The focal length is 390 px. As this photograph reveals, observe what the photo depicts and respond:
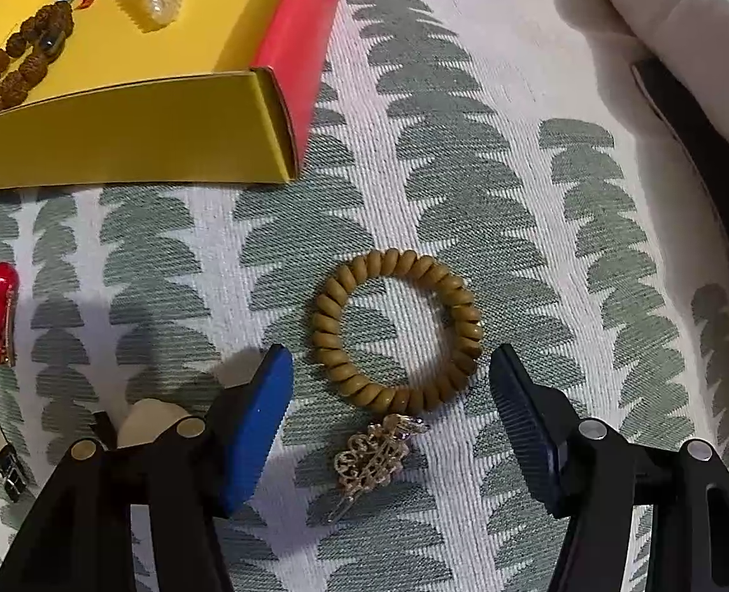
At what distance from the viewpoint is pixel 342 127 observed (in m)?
0.142

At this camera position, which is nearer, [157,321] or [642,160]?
[157,321]

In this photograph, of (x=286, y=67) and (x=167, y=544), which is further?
(x=286, y=67)

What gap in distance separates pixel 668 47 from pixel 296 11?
0.216m

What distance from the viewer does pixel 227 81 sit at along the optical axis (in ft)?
0.272

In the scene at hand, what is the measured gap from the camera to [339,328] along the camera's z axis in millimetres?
132

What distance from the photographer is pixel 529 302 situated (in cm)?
13.8

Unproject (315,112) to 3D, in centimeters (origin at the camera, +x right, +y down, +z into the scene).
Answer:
(-2.0, -7.1, 14.2)

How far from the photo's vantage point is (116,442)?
130 millimetres

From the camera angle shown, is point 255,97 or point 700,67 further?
point 700,67

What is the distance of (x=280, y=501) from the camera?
0.129 m

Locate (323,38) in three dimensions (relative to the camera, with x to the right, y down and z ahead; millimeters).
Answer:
(-18, -101, 132)

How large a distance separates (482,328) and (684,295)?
0.379 feet

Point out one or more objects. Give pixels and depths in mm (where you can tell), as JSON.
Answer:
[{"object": "gold filigree clip", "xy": [372, 456], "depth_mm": 128}, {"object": "tan wooden bead bracelet", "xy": [397, 335]}]

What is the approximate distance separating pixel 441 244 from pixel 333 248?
3.9cm

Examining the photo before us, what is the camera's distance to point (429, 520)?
4.97 inches

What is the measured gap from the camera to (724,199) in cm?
16.0

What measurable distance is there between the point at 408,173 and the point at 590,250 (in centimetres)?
8.2
